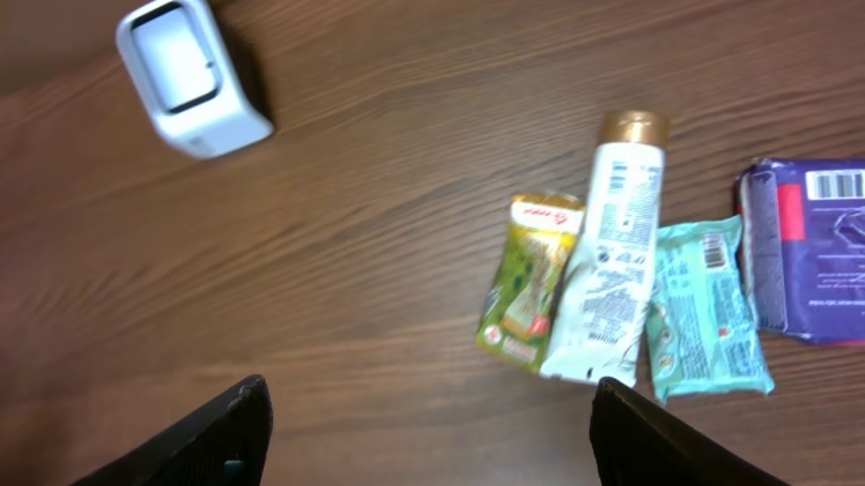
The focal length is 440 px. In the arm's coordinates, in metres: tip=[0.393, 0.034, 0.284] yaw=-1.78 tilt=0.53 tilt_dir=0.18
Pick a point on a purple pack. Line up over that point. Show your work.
Purple pack: at (800, 195)
Spot straight below the gripper: (500, 306)
Gap right in the image: about 0.195 m
Gap up in the image: about 0.078 m
Image right, in the arm's axes = (cos(yaw), sin(yaw)) = (cos(-1.78), sin(-1.78)) = (-0.208, -0.978)
Image up, in the arm's axes = (-sin(yaw), cos(yaw)) = (0.978, -0.208)
Move = gap right * image right + gap up * image up = 0.195 * (-0.208, -0.978) + 0.078 * (0.978, -0.208) = (0.036, -0.207) m
New position = tip + move = (0.393, 0.034) + (0.036, -0.207) = (0.429, -0.173) m
Length of the move = sqrt(0.036^2 + (-0.207)^2) = 0.210 m
Lined up to begin with (within 0.02 m)? 0.210 >= 0.02, so no
